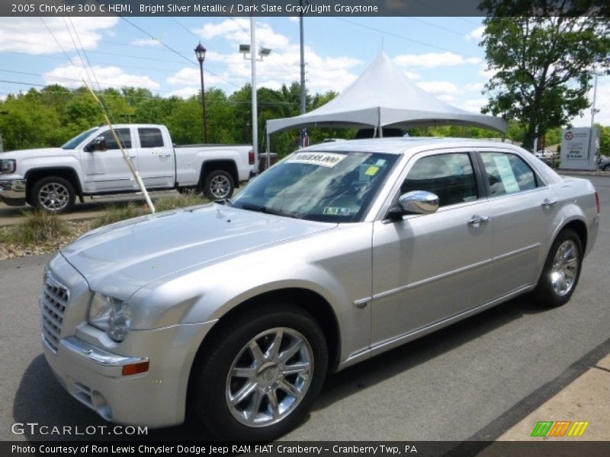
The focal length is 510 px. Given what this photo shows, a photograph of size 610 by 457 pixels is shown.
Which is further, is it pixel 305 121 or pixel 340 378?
pixel 305 121

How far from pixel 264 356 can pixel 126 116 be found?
234ft

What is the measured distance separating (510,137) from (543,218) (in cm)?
7723

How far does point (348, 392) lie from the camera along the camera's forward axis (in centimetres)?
334

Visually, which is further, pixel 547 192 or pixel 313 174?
pixel 547 192

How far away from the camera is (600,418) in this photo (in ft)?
9.66

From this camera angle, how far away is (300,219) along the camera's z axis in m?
3.32

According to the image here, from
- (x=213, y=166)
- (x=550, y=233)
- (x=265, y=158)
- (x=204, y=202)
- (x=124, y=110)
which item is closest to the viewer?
(x=550, y=233)

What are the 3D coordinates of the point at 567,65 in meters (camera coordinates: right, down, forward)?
(10.03, -6.24, 19.33)

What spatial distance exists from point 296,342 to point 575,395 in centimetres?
182

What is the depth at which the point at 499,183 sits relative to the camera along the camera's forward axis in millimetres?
4203

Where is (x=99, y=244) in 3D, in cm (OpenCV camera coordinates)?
(-127, 10, 314)

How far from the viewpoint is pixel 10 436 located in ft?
9.37

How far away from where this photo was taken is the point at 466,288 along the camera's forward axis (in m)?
3.75

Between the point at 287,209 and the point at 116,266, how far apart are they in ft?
4.22

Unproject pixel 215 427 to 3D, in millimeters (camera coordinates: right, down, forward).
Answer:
(-453, 1008, 2561)

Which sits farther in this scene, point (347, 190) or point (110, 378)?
point (347, 190)

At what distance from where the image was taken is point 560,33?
736 inches

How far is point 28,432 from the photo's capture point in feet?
9.48

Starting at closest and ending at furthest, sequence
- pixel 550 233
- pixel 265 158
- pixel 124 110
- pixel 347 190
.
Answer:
1. pixel 347 190
2. pixel 550 233
3. pixel 265 158
4. pixel 124 110

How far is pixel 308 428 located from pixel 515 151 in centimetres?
312

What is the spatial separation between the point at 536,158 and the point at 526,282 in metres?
1.24

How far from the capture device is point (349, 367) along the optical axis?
3.71m
